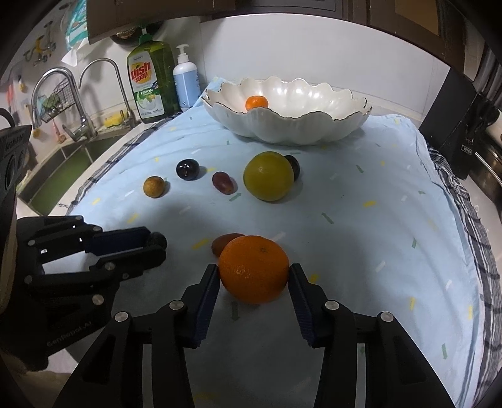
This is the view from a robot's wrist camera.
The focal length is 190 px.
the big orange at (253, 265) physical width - 41 mm
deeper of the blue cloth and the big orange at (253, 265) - The blue cloth
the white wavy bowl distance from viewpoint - 205 mm
